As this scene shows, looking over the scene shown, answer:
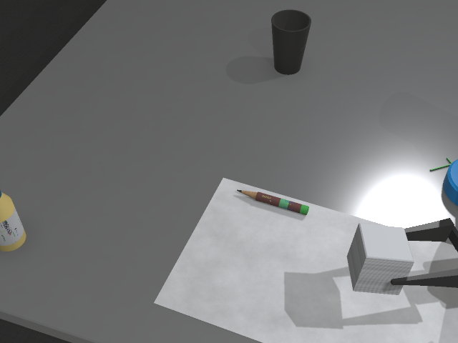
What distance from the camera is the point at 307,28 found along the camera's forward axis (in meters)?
1.103

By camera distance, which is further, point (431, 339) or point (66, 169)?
point (66, 169)

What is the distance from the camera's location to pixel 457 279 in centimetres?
65.2

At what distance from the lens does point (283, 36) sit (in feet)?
3.632

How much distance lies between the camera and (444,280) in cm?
65.0

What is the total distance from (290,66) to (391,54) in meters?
0.229

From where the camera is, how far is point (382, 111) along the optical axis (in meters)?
1.103

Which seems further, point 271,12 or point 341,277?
point 271,12

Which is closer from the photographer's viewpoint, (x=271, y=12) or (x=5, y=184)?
(x=5, y=184)

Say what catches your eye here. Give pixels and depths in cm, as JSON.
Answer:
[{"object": "marker", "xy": [277, 201], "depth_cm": 93.3}, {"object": "cup", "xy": [289, 40], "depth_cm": 111.0}]

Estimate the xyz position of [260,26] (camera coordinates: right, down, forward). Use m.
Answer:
(0.069, -0.321, 1.300)

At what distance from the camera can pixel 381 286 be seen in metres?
0.656

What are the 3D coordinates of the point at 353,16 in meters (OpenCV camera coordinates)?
(0.281, -0.352, 1.329)

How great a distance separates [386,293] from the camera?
66.4 centimetres

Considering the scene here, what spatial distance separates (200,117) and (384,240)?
1.735 ft

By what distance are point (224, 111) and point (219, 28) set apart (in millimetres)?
281

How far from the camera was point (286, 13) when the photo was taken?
1147 mm

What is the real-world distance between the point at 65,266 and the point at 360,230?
1.467ft
